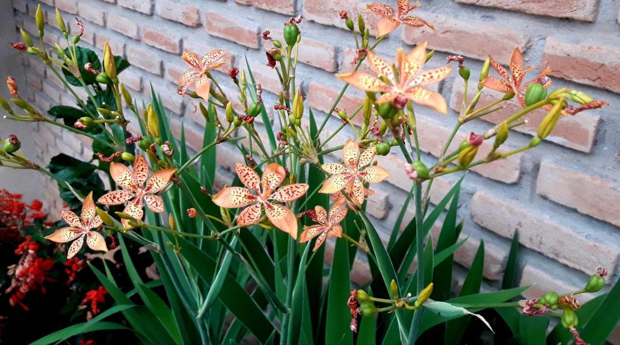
Question: length the orange petal with red spots at (234, 197) please
(Unit: inches)
Answer: 1.0 inches

Question: Find the true width of the orange petal with red spots at (234, 197). (Unit: inches)
Answer: 0.5 inches

Question: Estimate depth: the flower bud at (550, 119). (Unit: inches)
Answer: 13.3 inches

Question: Longest visible extent of the flower bud at (550, 119)? (Unit: inches)
Answer: 0.8 inches

Question: please estimate depth for the orange petal with red spots at (234, 197)
(Unit: inches)
Answer: 16.5 inches

Question: Length of the orange spotted flower at (403, 81)? (Unit: inches)
Answer: 2.1 inches

